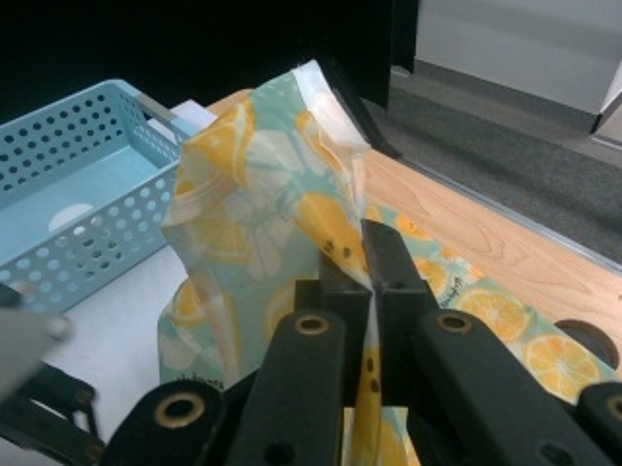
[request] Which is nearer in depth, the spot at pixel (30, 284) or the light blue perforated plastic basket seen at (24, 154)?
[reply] spot at pixel (30, 284)
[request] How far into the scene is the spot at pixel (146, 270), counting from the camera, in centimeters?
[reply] 39.4
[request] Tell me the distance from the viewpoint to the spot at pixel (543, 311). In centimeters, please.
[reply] 34.0
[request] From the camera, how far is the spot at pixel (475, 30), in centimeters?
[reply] 152.6
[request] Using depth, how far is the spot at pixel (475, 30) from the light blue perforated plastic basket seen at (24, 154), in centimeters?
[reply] 155.0
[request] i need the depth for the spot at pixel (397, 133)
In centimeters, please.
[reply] 154.9
